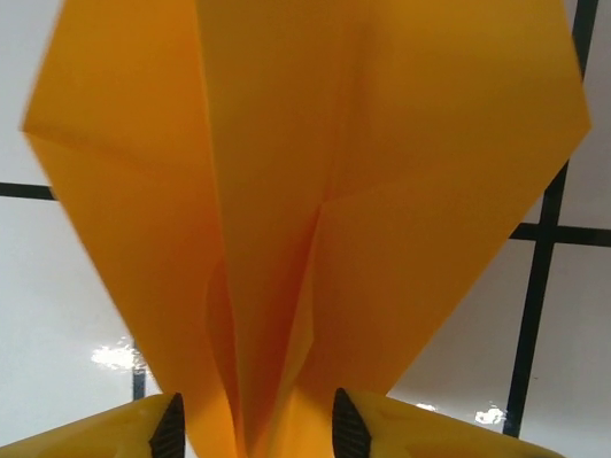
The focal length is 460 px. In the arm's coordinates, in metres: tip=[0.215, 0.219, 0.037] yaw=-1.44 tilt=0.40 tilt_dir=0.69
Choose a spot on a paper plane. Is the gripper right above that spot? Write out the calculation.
Paper plane: pixel (307, 140)
Where the gripper would land: (272, 385)
Error right in the image ≈ 0.008 m
Error up in the image ≈ 0.058 m
Image right, in the arm's axes = (cos(yaw), sin(yaw)) = (cos(-1.44), sin(-1.44)) = (0.130, -0.991)
Image up, in the arm's axes = (-sin(yaw), cos(yaw)) = (0.991, 0.130)
Move = error right * image right + error up * image up = 0.008 * (0.130, -0.991) + 0.058 * (0.991, 0.130) = (0.059, 0.000) m
Goal = tip + move = (0.215, 0.219) + (0.059, 0.000) = (0.274, 0.219) m
Distance to move = sqrt(0.059^2 + 0.000^2) = 0.059 m
Lined up (within 0.02 m)? 0.059 >= 0.02, so no
